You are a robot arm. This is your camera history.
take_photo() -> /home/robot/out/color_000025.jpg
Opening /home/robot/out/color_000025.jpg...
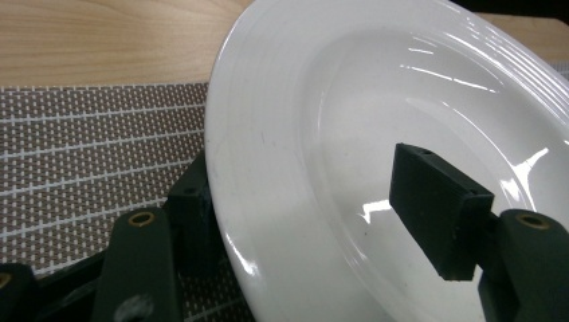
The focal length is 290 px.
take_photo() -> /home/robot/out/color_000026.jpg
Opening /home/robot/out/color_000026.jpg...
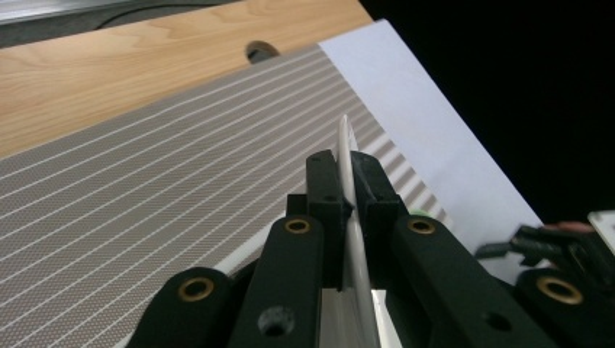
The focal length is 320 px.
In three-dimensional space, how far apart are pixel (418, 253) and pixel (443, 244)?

7 millimeters

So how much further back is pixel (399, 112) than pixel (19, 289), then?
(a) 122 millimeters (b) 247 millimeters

b

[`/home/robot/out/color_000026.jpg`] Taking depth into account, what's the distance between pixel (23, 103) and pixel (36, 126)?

23 millimeters

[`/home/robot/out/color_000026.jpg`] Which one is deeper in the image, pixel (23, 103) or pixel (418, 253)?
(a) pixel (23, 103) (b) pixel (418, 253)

a

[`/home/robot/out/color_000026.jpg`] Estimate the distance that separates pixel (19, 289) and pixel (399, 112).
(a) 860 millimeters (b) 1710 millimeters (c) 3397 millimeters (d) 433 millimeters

d

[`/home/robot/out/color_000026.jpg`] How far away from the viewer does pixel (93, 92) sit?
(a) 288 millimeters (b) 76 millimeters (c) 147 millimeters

a

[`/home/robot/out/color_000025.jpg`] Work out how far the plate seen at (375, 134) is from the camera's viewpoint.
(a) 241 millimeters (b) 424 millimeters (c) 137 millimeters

c

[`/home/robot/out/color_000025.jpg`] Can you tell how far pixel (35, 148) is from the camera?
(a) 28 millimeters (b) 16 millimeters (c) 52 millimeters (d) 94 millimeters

d

